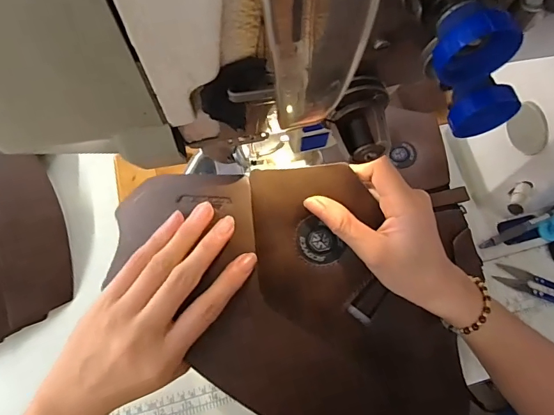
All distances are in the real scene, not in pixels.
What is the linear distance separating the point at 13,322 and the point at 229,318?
0.879 feet

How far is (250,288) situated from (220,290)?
0.02 meters

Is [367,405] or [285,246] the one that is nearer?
[285,246]

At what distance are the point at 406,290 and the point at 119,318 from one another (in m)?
0.19

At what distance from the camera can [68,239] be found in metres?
0.47

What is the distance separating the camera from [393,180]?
10.81 inches

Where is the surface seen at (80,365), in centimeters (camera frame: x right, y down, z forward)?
(-11.9, 9.6, 26.4)

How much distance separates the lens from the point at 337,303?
1.044 ft

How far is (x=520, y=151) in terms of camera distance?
0.37 metres

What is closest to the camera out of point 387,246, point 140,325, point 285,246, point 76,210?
point 140,325

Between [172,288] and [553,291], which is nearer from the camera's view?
[172,288]

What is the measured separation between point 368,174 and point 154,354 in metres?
0.17

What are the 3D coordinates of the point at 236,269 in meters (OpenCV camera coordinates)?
(-0.026, 0.041, 0.280)

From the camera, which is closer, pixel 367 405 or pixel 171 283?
pixel 171 283

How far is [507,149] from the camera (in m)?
0.39

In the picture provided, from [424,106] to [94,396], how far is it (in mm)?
448

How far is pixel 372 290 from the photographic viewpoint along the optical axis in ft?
1.05

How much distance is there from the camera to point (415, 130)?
46.7cm

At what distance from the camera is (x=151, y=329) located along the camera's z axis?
251mm

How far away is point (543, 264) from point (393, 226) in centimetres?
28.1

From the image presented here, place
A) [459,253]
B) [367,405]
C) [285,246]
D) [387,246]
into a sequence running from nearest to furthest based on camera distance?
1. [387,246]
2. [285,246]
3. [367,405]
4. [459,253]

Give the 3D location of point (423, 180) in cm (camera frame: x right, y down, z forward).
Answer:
(16.5, -3.0, 45.6)

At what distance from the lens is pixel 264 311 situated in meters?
0.28
